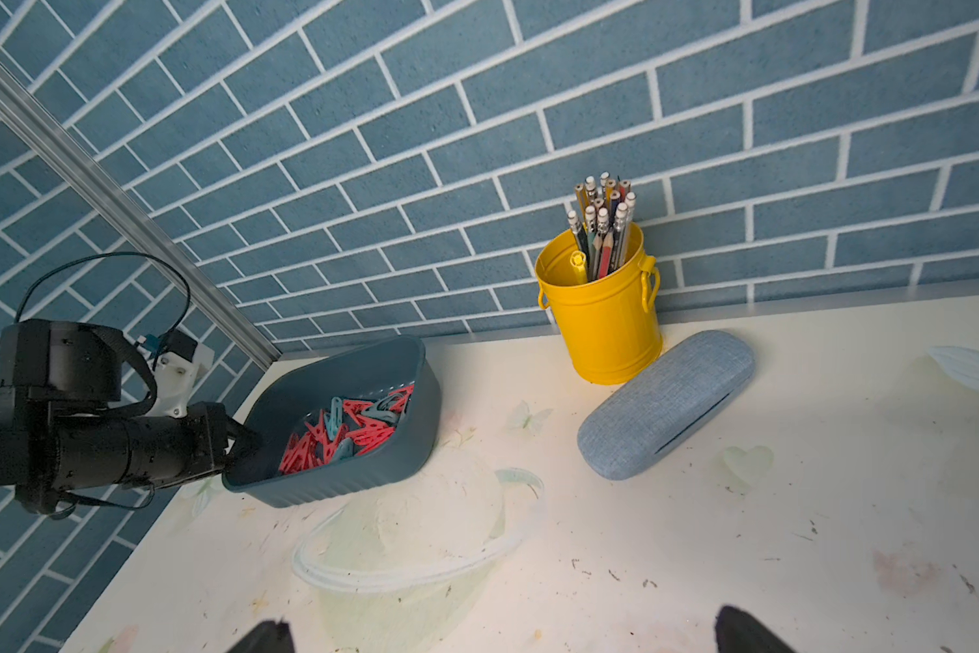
(1) fingertips—the storage box near (347, 480) distance? Report lengths in centimetres.
Solution: 40.9
